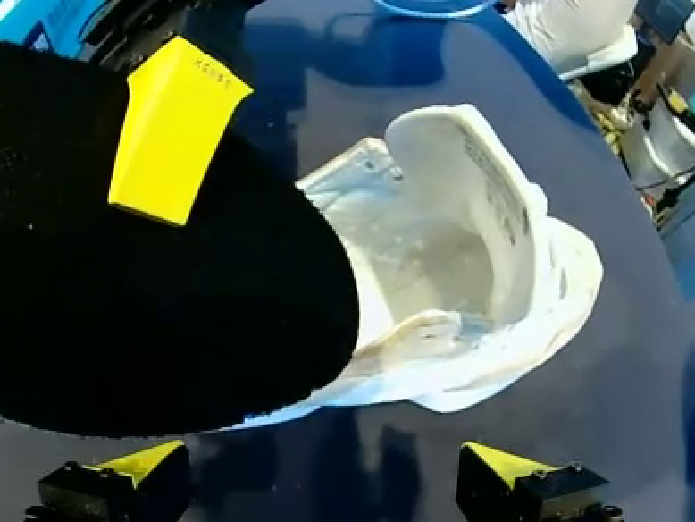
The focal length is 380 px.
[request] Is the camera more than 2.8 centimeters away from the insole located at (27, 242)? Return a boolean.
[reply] True
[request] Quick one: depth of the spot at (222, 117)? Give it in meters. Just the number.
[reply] 0.080
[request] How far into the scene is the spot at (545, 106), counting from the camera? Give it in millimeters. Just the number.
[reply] 382
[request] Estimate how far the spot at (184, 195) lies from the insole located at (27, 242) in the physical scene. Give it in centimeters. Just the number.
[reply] 3.7
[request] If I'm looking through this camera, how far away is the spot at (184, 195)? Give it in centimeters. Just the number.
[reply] 7.8
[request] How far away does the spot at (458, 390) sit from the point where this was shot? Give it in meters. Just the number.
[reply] 0.199
